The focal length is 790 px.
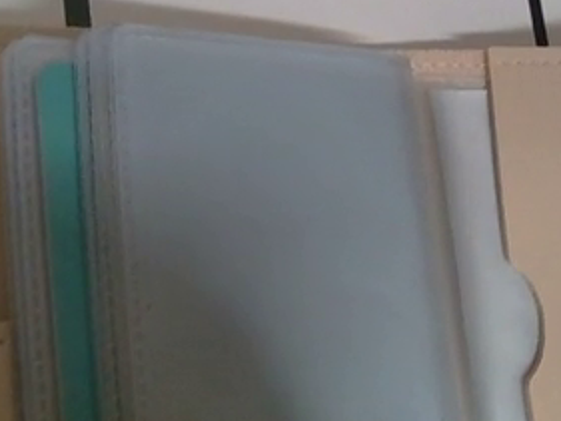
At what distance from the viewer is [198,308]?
104 mm

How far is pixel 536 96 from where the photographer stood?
149 mm

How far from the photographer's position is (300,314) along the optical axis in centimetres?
11.2

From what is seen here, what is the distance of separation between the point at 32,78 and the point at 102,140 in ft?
0.040

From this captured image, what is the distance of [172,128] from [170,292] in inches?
0.85

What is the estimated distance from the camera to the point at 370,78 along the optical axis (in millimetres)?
125

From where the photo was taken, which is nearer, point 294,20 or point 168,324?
point 168,324

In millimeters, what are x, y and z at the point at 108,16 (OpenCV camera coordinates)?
(-27, -30, 124)

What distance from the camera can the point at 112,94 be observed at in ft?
0.337

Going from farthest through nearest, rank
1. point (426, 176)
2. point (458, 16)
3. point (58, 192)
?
point (458, 16) → point (426, 176) → point (58, 192)

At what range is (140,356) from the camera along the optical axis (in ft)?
0.328

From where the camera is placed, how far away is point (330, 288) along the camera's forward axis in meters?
0.116

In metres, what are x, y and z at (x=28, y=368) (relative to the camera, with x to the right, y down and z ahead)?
(-0.031, 0.019, 0.099)

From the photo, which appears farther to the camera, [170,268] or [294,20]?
[294,20]

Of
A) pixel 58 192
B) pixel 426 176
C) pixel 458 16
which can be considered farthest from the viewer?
pixel 458 16

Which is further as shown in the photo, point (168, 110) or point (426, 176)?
point (426, 176)

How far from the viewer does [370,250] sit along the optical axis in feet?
0.395

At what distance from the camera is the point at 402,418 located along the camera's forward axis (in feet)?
0.391

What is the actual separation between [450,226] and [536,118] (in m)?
0.029

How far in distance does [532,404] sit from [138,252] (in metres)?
0.086

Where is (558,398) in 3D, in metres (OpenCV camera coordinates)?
(0.053, 0.036, 0.150)
